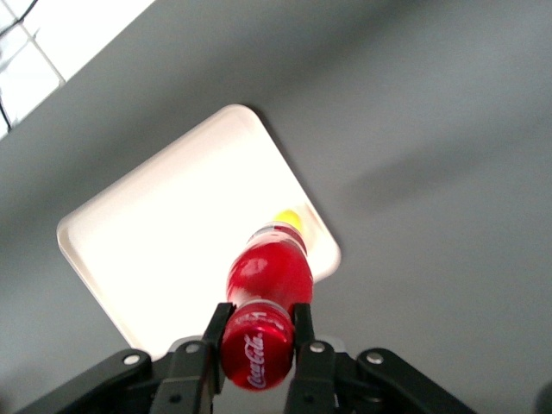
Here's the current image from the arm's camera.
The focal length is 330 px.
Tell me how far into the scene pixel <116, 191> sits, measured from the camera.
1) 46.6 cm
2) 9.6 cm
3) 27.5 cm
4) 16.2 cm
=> 1
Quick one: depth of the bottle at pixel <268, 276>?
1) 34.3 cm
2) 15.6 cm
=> 2
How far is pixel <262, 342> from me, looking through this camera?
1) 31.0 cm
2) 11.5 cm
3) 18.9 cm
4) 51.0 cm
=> 2
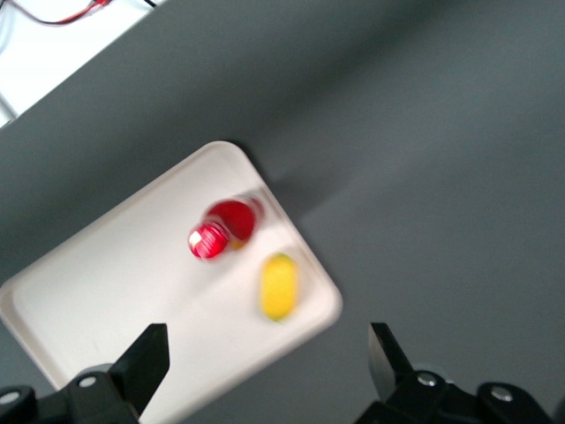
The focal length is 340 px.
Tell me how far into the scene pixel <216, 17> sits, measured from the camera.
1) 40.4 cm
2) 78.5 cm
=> 1
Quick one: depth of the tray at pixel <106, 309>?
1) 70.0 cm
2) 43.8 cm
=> 2
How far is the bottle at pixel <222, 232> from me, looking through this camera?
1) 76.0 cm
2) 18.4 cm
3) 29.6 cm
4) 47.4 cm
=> 3
